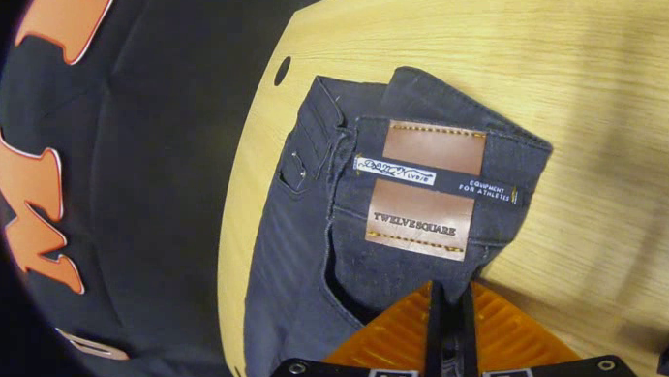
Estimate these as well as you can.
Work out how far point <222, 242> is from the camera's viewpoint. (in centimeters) approx. 64.6 cm
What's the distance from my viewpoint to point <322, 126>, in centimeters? approx. 29.0 cm
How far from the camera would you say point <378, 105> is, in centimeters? approx. 21.3 cm
